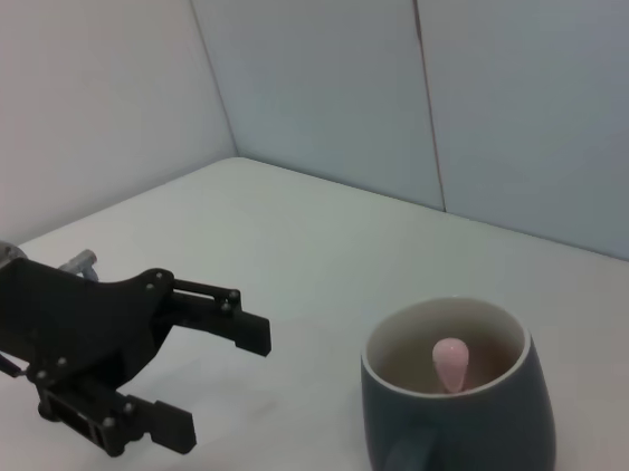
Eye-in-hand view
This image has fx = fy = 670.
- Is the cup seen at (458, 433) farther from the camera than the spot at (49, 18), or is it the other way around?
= spot at (49, 18)
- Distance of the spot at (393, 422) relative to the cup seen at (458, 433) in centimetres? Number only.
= 3.1
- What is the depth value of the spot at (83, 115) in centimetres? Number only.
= 82.7
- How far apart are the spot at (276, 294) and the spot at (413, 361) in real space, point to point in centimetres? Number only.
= 22.9
